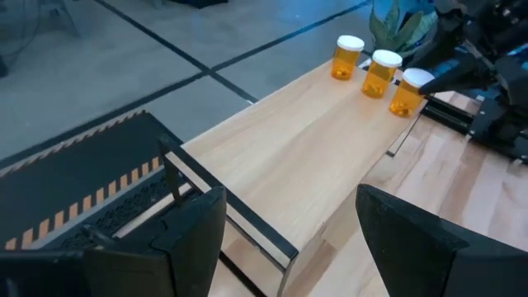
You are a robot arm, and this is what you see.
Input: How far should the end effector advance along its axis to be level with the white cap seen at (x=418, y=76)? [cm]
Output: about 31.1 centimeters
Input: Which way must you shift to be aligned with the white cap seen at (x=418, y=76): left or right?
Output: right
